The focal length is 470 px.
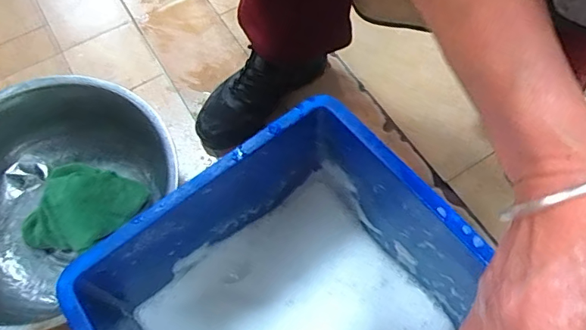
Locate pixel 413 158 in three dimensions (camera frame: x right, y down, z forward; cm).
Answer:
(19.9, -1.1, 77.5)

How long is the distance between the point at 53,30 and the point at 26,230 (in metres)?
0.432

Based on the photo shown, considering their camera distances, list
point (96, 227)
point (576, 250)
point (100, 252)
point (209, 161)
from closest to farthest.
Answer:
point (576, 250) < point (100, 252) < point (96, 227) < point (209, 161)

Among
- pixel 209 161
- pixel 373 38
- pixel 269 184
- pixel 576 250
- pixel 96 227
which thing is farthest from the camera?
pixel 373 38

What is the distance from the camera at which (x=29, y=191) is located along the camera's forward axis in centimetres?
77.3

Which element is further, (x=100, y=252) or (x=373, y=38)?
(x=373, y=38)

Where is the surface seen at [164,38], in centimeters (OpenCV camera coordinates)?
(-25.2, -24.8, 92.4)

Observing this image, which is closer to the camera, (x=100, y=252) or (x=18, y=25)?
(x=100, y=252)

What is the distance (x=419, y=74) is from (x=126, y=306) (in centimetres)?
61.0

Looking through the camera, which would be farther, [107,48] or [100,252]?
[107,48]

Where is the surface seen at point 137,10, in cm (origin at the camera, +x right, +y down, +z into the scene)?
(-31.9, -31.7, 96.4)

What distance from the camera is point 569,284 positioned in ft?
0.655

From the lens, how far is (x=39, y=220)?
2.359ft

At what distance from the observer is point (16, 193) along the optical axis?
0.761 meters

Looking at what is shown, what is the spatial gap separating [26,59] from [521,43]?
940 mm

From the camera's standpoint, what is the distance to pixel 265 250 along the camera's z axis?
660mm

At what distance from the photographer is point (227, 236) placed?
2.133 ft

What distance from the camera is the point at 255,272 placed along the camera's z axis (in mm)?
647

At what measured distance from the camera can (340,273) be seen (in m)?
0.647

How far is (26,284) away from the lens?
707 mm

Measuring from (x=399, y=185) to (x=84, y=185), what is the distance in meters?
0.478

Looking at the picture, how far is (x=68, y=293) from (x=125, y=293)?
10.6cm

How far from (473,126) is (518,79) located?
631 millimetres
